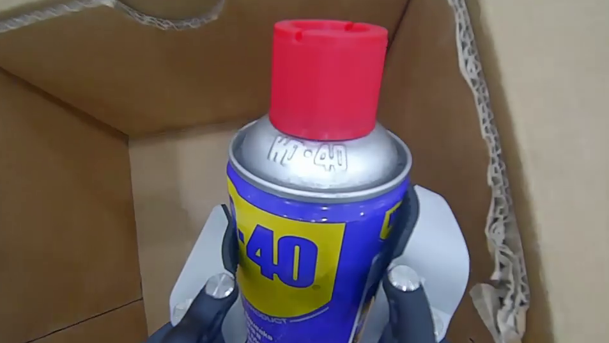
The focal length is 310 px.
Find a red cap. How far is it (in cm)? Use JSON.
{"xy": [328, 75], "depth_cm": 7.6}
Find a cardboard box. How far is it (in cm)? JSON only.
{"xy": [46, 191], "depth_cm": 17.5}
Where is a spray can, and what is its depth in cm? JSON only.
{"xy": [297, 267], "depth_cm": 9.5}
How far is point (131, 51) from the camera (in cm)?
15.8
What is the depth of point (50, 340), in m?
0.163
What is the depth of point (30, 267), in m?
0.159
